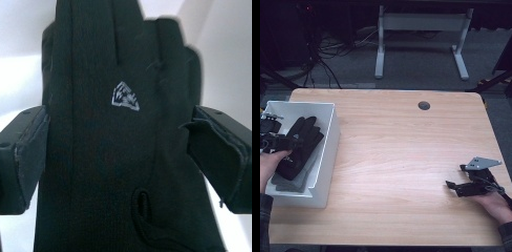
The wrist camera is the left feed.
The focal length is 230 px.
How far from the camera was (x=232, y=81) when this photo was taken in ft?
0.85

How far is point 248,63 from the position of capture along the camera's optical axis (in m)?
0.27

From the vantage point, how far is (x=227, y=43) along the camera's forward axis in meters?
0.28

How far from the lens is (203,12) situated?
28.2 cm

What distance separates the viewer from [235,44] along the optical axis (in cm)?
27.7

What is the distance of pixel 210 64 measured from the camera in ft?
0.86

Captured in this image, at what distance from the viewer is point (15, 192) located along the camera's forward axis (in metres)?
0.07

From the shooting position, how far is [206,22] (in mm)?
278

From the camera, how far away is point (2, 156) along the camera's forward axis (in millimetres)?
69

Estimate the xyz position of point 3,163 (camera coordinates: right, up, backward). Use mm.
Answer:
(-39, -12, -69)
